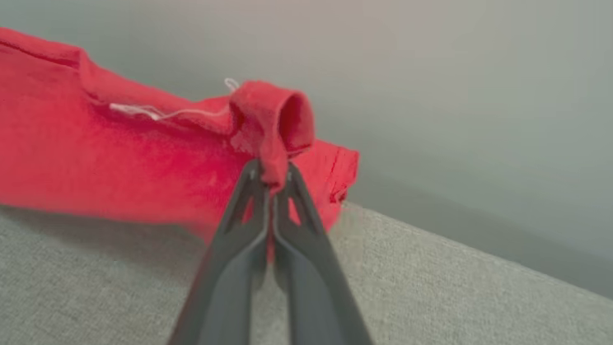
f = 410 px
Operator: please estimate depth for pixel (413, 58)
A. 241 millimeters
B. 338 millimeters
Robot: B.
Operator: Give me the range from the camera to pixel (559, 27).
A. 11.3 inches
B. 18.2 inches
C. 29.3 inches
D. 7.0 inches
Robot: A.
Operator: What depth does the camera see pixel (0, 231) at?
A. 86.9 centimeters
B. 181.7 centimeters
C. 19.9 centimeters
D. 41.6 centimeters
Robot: C.
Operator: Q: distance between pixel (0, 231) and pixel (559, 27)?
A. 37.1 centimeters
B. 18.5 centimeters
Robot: A.
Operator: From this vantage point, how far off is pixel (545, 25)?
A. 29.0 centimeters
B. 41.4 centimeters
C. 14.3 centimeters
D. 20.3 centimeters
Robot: A.
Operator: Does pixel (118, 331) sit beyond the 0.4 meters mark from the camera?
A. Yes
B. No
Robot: B.
